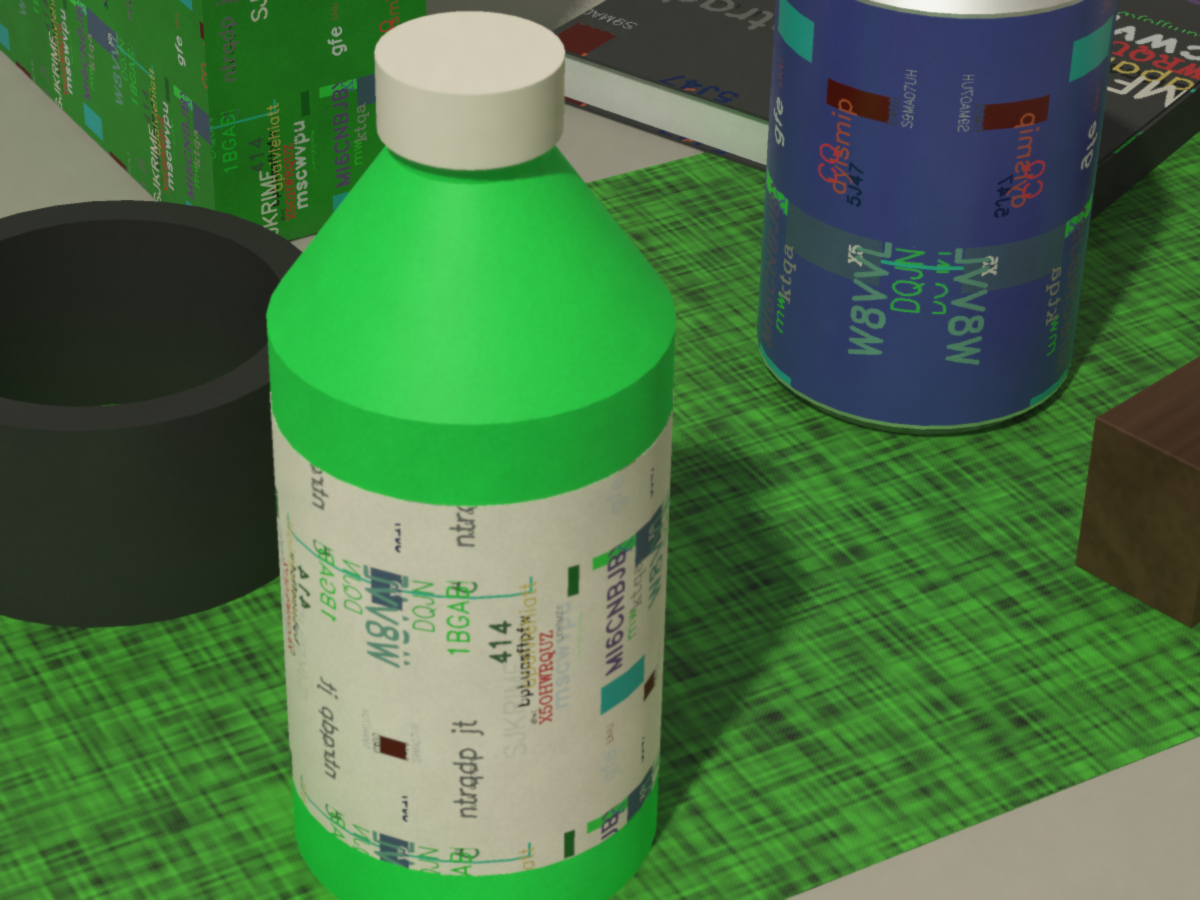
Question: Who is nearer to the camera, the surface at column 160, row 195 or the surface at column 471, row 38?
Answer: The surface at column 471, row 38

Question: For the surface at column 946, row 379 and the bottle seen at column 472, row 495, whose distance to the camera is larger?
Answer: The surface at column 946, row 379

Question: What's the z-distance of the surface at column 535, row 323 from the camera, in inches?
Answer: 18 inches

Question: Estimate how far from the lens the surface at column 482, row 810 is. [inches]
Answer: 19 inches

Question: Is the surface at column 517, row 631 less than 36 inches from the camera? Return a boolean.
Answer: True

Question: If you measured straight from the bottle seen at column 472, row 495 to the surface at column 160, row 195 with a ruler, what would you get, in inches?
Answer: 12 inches

